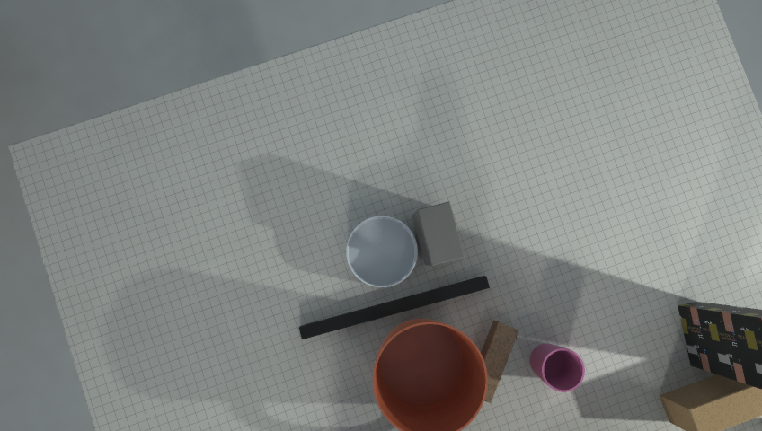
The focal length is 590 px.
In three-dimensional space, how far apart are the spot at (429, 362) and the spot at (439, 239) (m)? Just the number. 0.14
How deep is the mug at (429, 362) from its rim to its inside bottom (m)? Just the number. 0.09
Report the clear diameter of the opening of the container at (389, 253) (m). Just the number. 0.07
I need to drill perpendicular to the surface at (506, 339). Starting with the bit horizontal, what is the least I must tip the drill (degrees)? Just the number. 90
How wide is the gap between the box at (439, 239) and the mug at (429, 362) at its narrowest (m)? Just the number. 0.05
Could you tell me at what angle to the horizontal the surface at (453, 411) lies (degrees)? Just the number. 86
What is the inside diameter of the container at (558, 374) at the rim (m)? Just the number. 0.04
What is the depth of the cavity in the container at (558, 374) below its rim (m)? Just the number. 0.05
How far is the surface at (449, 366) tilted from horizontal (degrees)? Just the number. 0
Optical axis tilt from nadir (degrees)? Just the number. 4
